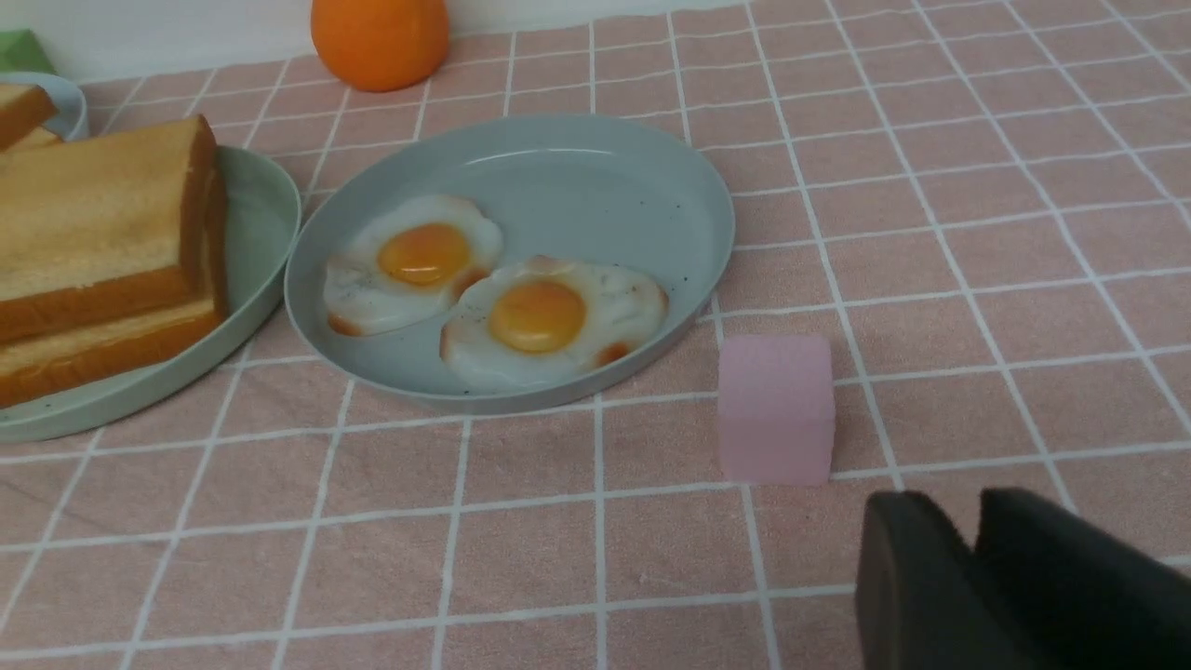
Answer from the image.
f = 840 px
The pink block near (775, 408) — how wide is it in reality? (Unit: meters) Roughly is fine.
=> 0.03 meters
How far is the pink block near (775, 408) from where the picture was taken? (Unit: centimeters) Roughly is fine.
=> 26 centimeters
